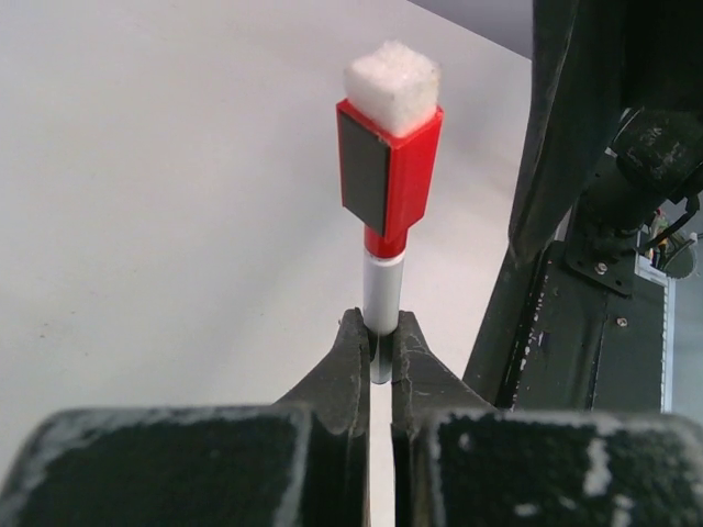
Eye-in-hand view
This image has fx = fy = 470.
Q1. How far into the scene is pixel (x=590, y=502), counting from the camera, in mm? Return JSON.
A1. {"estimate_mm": 29}

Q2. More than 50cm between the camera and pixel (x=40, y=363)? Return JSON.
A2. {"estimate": false}

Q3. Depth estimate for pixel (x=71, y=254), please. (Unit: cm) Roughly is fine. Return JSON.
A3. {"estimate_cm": 35}

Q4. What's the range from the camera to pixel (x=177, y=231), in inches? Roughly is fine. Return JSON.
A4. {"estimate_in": 15}

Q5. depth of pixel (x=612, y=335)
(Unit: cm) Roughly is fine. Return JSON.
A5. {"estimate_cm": 39}

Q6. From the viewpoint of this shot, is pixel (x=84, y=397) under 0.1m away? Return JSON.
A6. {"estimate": false}

